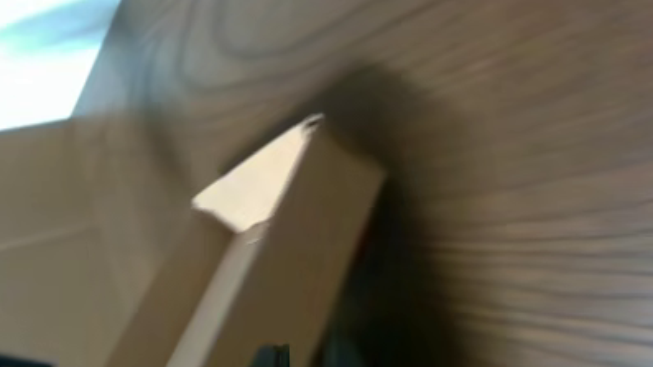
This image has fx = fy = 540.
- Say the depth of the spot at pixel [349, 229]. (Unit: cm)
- Close to 21.1 centimetres.
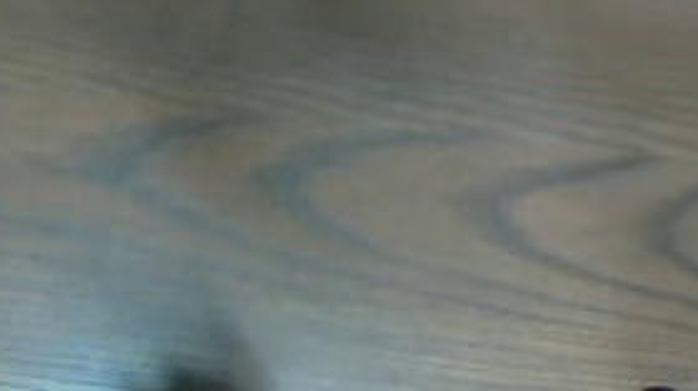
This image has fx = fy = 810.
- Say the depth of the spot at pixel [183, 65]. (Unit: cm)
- Close to 42.7 centimetres.
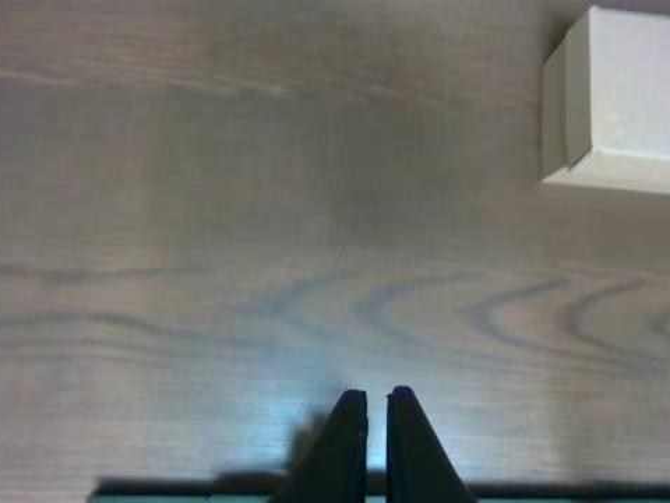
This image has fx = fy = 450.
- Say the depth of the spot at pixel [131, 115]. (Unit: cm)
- Close to 47.9 centimetres.
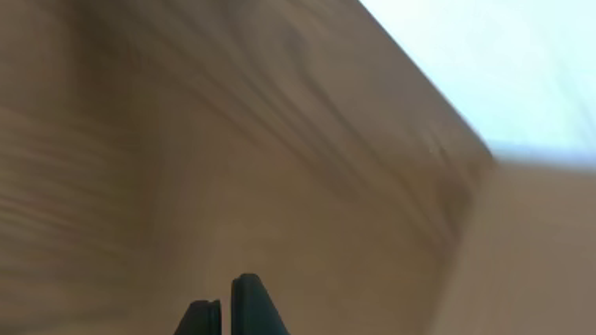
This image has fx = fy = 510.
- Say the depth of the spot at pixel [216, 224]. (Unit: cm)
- Close to 37.4 centimetres.
